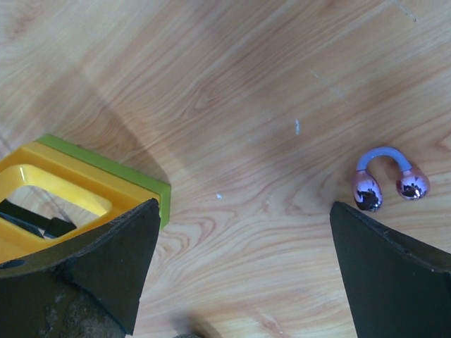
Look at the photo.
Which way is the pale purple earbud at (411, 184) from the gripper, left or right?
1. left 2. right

2. right

